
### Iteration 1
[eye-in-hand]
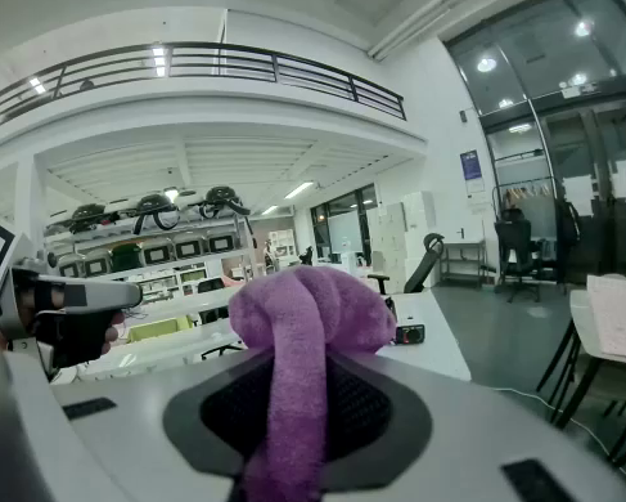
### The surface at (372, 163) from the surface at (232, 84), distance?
348 centimetres.

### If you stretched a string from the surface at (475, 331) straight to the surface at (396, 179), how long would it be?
318 centimetres.

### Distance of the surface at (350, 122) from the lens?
224 centimetres.


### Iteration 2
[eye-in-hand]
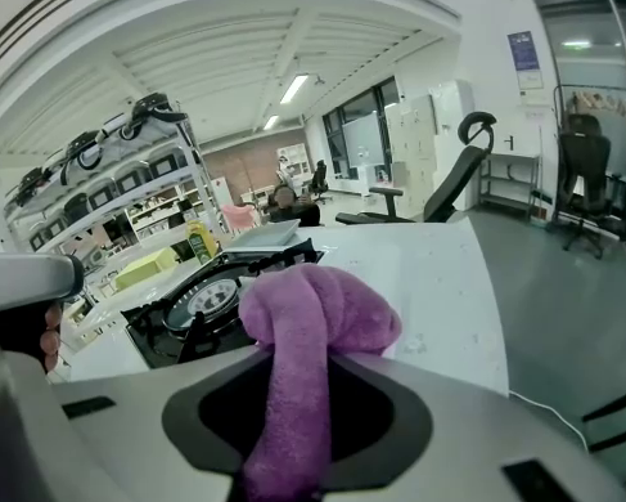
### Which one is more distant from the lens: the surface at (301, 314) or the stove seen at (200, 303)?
The stove seen at (200, 303).

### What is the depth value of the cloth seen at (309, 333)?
8 centimetres.

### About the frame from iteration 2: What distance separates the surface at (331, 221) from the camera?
367 centimetres.

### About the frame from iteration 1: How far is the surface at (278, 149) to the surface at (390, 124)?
175 centimetres.

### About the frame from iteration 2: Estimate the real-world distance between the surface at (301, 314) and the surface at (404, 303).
20 centimetres.

